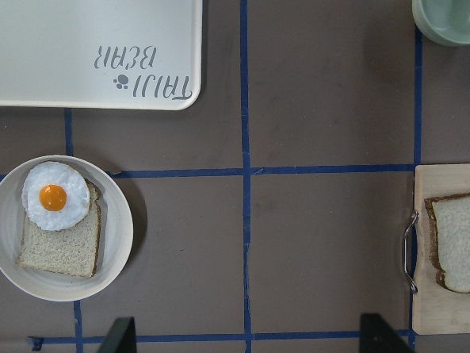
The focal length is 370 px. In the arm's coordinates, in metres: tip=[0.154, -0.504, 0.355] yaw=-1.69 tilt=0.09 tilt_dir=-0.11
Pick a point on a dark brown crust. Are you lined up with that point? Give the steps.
Dark brown crust: at (428, 202)
Going straight down, the gripper lands at: (227, 226)
Offset right in the picture ≈ 0.268 m
Offset up in the picture ≈ 0.029 m
Picture right, in the arm's axes = (cos(yaw), sin(yaw)) = (cos(-1.69), sin(-1.69)) = (-0.119, -0.993)
Picture up, in the arm's axes = (-sin(yaw), cos(yaw)) = (0.993, -0.119)
Move = offset right · picture right + offset up · picture up = 0.268 · (-0.119, -0.993) + 0.029 · (0.993, -0.119) = (-0.003, -0.270) m
New position = tip + move = (0.154, -0.504) + (-0.003, -0.270) = (0.151, -0.774) m
Length of the move = √((-0.003)² + (-0.270)²) = 0.270 m
Lined up (within 0.02 m)? 0.270 ≥ 0.02, so no
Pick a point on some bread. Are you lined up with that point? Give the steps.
Bread: at (449, 210)
Going straight down, the gripper lands at: (227, 226)
Offset right in the picture ≈ 0.296 m
Offset up in the picture ≈ 0.018 m
Picture right, in the arm's axes = (cos(yaw), sin(yaw)) = (cos(-1.69), sin(-1.69)) = (-0.119, -0.993)
Picture up, in the arm's axes = (-sin(yaw), cos(yaw)) = (0.993, -0.119)
Move = offset right · picture right + offset up · picture up = 0.296 · (-0.119, -0.993) + 0.018 · (0.993, -0.119) = (-0.017, -0.296) m
New position = tip + move = (0.154, -0.504) + (-0.017, -0.296) = (0.137, -0.800) m
Length of the move = √((-0.017)² + (-0.296)²) = 0.296 m
Lined up (within 0.02 m)? 0.296 ≥ 0.02, so no
